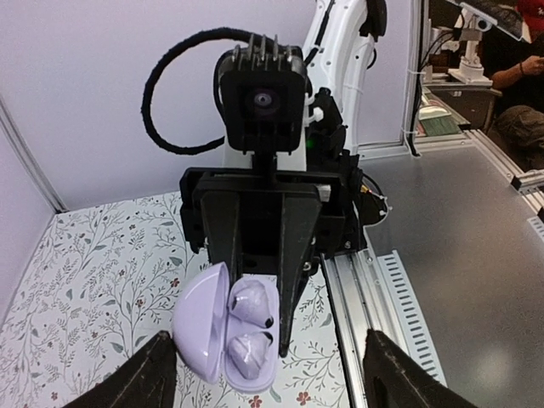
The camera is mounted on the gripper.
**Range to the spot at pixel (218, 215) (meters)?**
0.143 m.

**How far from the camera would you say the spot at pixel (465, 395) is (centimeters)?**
26.3 cm.

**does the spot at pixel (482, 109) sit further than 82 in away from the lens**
Nope.

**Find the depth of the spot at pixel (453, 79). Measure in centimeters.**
96.2 cm.

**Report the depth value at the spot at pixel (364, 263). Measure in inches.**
17.9 in.

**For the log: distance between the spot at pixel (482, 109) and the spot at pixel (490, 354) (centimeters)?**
130.1 cm.

